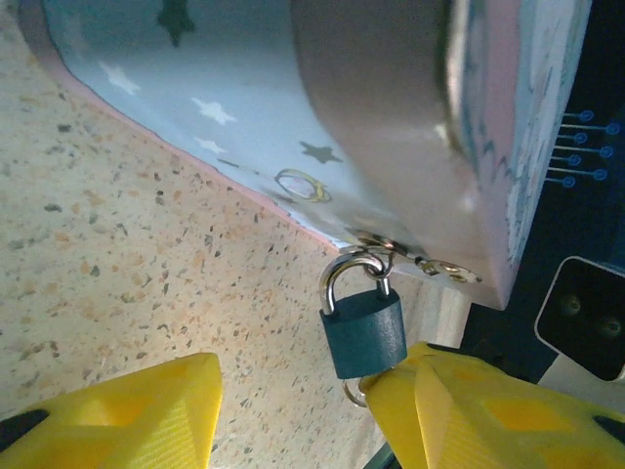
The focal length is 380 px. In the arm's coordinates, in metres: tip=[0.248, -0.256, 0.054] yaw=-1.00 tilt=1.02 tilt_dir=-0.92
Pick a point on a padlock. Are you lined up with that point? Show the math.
Padlock: at (363, 331)
Spot straight below the gripper: (196, 318)
Error right in the image ≈ 0.024 m
Error up in the image ≈ -0.003 m
Image right, in the arm's axes = (cos(yaw), sin(yaw)) = (cos(-1.00), sin(-1.00)) = (0.540, -0.841)
Image up, in the arm's axes = (-sin(yaw), cos(yaw)) = (0.841, 0.540)
Move = error right × image right + error up × image up = 0.024 × (0.540, -0.841) + (-0.003) × (0.841, 0.540) = (0.010, -0.022) m
New position = tip + move = (0.248, -0.256) + (0.010, -0.022) = (0.258, -0.278) m
Length of the move = √(0.010² + (-0.022)²) = 0.024 m
Lined up (within 0.02 m)? 0.024 ≥ 0.02, so no
